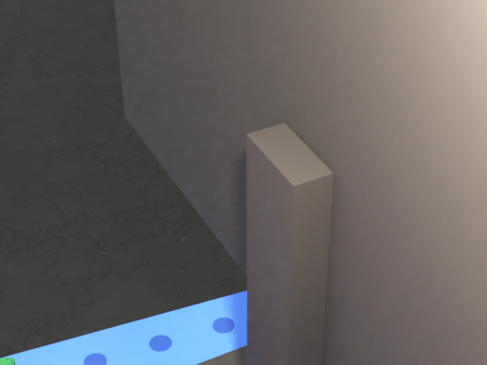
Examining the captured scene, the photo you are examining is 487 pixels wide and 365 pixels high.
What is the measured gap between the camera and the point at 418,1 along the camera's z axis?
0.45 m

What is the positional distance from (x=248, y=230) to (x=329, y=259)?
0.06 m

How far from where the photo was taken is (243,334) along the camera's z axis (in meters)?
0.86

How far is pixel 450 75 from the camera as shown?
44.5 centimetres

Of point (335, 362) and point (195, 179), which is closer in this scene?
point (335, 362)

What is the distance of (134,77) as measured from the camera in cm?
85.1

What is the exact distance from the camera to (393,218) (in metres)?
0.53

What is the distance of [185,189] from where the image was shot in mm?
815

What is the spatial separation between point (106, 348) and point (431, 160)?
44.3 cm

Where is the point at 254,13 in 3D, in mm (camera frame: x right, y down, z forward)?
(6, -98, 606)

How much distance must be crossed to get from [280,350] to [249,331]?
1.86 inches

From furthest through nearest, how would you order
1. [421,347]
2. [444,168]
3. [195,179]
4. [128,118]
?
[128,118] > [195,179] > [421,347] > [444,168]

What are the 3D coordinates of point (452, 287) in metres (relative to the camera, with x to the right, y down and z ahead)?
(0.099, 0.050, 0.495)

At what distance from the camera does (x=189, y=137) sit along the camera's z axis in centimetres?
77.0

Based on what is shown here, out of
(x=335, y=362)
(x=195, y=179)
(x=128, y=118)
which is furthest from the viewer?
(x=128, y=118)

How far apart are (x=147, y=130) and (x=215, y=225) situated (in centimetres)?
12.8

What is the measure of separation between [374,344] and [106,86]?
1884mm

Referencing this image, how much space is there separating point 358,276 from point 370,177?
0.237ft

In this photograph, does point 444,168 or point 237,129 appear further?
point 237,129

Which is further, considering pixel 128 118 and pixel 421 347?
pixel 128 118

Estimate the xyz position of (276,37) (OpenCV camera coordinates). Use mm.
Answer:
(19, -82, 589)

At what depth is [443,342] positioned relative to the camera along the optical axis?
517 mm

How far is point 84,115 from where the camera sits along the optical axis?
231.1 cm
